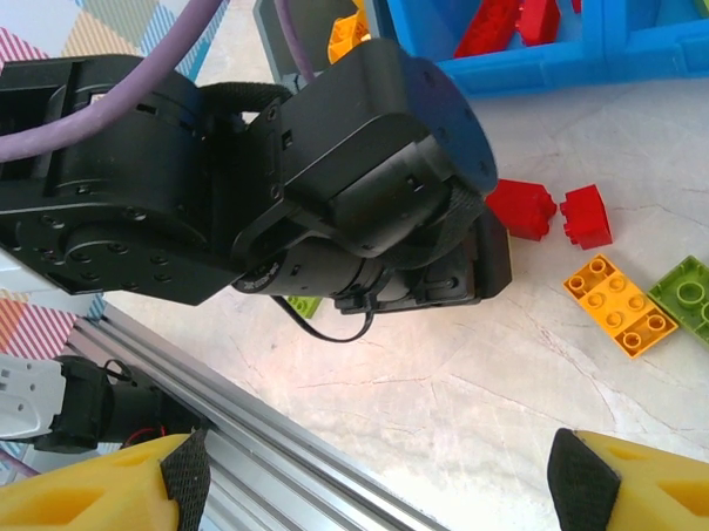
The correct sideways move for the gripper to line up with the red lego at pixel [588, 229] is to the right.
Sliding the blue bin at pixel [622, 40] over to the red lego at pixel [588, 229] would move it in the image in this vertical direction: down.
If the robot picked up the lime green lego at pixel [700, 299], it would carry it to the red lego at pixel [588, 229] by moving it to the left in the frame.
the on-screen vertical direction for getting the blue bin at pixel [622, 40] to the lime green lego at pixel [700, 299] is down
With respect to the fingertips, the blue bin at pixel [622, 40] shows up on the right side of the frame.
